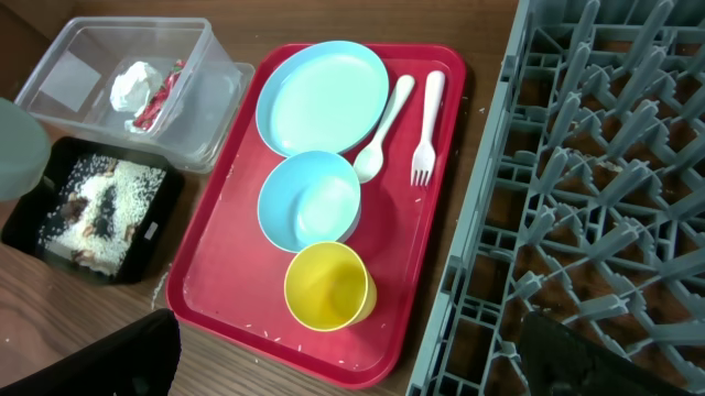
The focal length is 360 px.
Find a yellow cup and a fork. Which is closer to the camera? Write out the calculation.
Yellow cup: at (325, 287), depth ≈ 35.9 cm
Fork: at (427, 121), depth ≈ 41.8 cm
Depths: 35.9 < 41.8
Closer to the camera: yellow cup
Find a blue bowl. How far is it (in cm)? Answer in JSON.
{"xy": [308, 200], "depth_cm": 43.3}
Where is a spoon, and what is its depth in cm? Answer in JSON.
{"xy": [370, 161], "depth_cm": 42.2}
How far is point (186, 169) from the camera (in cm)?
51.4
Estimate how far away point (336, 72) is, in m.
0.49
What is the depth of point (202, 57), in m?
0.46
